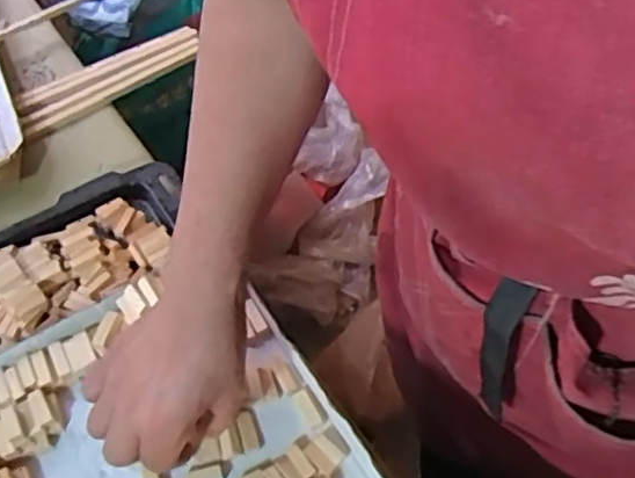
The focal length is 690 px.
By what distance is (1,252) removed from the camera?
0.621 m

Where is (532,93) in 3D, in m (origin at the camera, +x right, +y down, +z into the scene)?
(0.066, -0.045, 0.216)

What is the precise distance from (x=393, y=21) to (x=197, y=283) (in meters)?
0.236

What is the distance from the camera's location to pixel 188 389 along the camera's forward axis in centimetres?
41.3

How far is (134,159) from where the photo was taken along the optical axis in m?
0.734

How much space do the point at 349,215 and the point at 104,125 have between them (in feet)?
2.278

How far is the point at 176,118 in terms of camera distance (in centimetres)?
132.0

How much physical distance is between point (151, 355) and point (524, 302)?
224 mm

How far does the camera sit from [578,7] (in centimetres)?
19.9

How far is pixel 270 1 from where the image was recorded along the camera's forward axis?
1.265 feet

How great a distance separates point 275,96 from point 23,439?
1.008 ft

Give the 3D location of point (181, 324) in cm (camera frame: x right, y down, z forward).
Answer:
(-8.4, 5.2, 41.9)

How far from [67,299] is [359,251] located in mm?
847

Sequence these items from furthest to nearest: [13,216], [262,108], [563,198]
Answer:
1. [13,216]
2. [262,108]
3. [563,198]

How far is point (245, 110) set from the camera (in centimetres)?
40.1

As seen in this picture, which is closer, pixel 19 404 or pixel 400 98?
pixel 400 98

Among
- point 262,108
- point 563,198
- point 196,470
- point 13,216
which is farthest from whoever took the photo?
point 13,216

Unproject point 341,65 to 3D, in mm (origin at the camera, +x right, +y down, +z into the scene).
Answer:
(8, -65, 259)

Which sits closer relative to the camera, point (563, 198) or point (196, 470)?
point (563, 198)

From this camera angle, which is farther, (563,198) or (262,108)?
(262,108)

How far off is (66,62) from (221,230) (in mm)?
549

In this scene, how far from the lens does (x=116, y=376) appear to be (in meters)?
0.435

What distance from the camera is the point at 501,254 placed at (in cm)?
28.5
